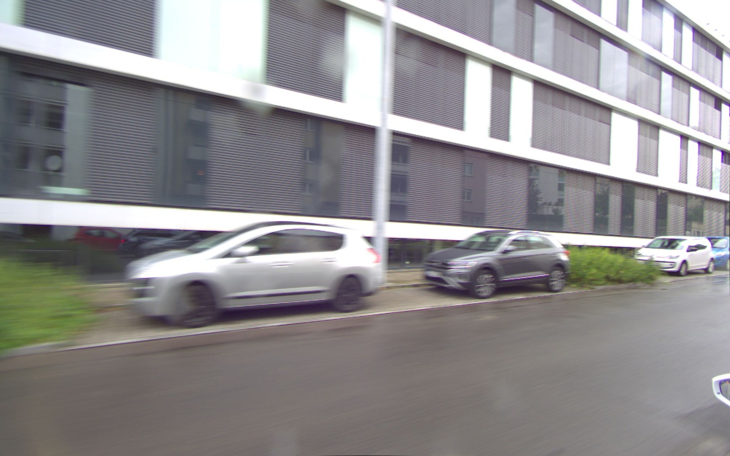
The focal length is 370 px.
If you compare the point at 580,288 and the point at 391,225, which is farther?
the point at 391,225

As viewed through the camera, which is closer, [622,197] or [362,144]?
[362,144]

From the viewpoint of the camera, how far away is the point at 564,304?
7.75 m

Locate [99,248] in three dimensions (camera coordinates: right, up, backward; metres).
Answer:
(-6.60, -0.43, -9.19)

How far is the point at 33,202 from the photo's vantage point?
27.0 ft

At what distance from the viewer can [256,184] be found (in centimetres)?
1101

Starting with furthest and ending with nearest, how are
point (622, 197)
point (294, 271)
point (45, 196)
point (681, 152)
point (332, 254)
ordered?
1. point (681, 152)
2. point (622, 197)
3. point (45, 196)
4. point (332, 254)
5. point (294, 271)

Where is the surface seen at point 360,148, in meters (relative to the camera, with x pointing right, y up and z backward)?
(-0.26, 2.69, -12.73)

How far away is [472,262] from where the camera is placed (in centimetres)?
856

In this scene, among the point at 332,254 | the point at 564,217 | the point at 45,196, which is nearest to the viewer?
the point at 332,254

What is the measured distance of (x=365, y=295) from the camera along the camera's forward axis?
8234 mm

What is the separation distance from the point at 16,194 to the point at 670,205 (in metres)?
32.1

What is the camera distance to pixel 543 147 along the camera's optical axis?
17.2 m

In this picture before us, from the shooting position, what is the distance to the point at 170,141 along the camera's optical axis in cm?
979

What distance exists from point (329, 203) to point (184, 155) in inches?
172

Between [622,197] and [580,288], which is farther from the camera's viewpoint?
[622,197]

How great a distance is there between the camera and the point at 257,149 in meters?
11.0

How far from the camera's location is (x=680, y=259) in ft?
47.6

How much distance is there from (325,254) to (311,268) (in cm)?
36

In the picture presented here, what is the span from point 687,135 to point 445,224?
74.3ft

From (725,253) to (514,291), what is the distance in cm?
1494

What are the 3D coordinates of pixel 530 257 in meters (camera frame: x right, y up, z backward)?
(4.10, -0.64, -9.44)

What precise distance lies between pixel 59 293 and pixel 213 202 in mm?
4734
